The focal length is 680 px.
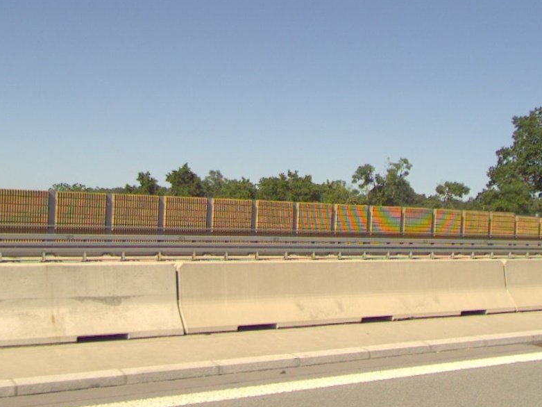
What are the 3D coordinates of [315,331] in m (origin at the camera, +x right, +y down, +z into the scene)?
(0.51, 1.45, 8.11)

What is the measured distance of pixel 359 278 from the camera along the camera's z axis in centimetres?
966

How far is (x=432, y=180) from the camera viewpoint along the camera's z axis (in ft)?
167

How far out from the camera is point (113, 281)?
7.43 meters

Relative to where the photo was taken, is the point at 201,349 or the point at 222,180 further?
the point at 222,180

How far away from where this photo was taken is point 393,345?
813 cm

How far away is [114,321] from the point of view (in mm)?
7238

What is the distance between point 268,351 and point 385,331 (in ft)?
6.41

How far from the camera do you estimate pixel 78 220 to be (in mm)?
22048

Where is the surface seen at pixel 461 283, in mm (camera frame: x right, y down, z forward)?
(2925, 1189, 10947)

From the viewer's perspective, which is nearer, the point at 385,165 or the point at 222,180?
the point at 385,165

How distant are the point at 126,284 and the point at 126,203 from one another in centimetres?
1603

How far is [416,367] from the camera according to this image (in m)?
7.20

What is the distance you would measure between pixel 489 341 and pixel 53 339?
5.45 m

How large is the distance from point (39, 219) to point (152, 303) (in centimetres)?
1503

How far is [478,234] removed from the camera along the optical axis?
32.6m

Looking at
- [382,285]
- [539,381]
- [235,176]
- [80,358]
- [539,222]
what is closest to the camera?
[80,358]

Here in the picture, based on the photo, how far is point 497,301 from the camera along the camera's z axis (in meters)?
11.1

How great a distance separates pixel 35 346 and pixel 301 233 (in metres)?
20.2

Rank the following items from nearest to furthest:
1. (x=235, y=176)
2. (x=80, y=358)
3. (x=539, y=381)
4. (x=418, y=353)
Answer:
(x=80, y=358) < (x=539, y=381) < (x=418, y=353) < (x=235, y=176)

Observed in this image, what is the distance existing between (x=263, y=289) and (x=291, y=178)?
4648 cm

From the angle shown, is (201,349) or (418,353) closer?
(201,349)

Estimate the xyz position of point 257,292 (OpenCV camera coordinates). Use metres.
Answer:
(-0.18, 1.07, 8.60)
